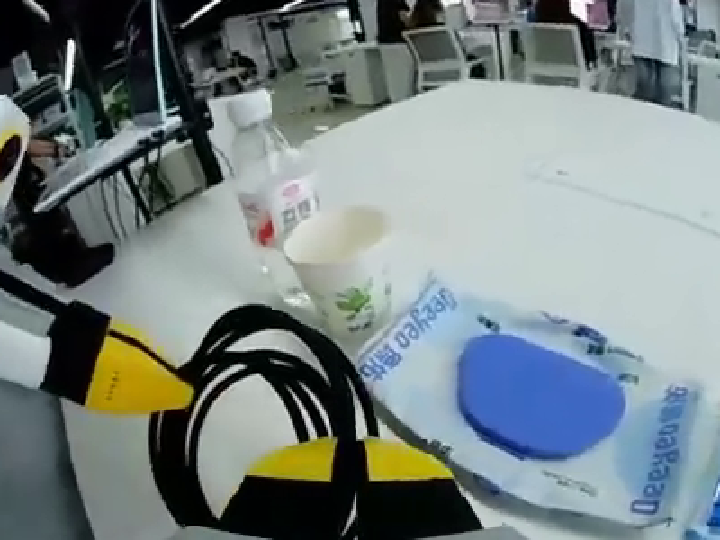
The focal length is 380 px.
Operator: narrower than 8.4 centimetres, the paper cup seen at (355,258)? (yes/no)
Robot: yes
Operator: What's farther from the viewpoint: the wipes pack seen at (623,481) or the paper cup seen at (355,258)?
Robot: Looks like the paper cup.
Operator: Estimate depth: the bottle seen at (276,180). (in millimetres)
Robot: The depth is 259 millimetres.
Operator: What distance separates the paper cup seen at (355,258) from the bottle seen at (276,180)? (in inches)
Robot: They're about 3 inches apart.
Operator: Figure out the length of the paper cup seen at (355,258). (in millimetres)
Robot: It measures roughly 89 millimetres.
